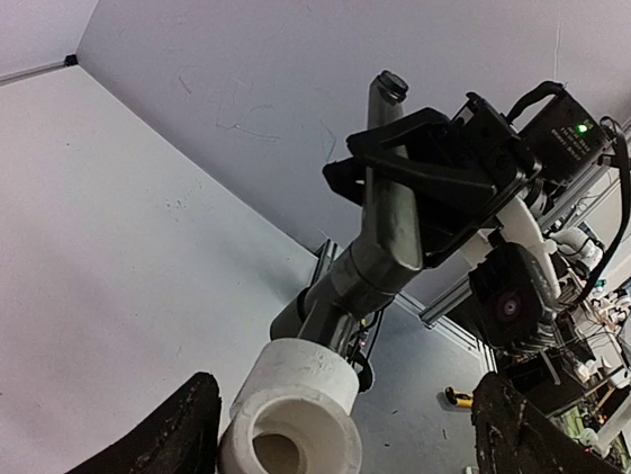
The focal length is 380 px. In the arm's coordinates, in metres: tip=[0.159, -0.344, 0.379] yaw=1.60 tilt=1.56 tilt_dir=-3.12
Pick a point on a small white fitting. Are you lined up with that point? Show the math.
Small white fitting: at (290, 426)
Spot straight below the gripper: (330, 406)
Gap right in the picture ≈ -0.007 m
Gap up in the picture ≈ -0.006 m
Picture right, in the arm's axes = (cos(yaw), sin(yaw)) = (cos(1.60), sin(1.60)) = (-0.029, 1.000)
Picture up, in the arm's axes = (-sin(yaw), cos(yaw)) = (-1.000, -0.029)
Move = gap right × picture right + gap up × picture up = -0.007 × (-0.029, 1.000) + (-0.006) × (-1.000, -0.029) = (0.006, -0.007) m
Target = tip + move = (0.159, -0.344) + (0.006, -0.007) = (0.165, -0.351) m
Length of the move = √(0.006² + (-0.007)²) = 0.009 m
Lined up (within 0.02 m)? 0.009 < 0.02, so yes
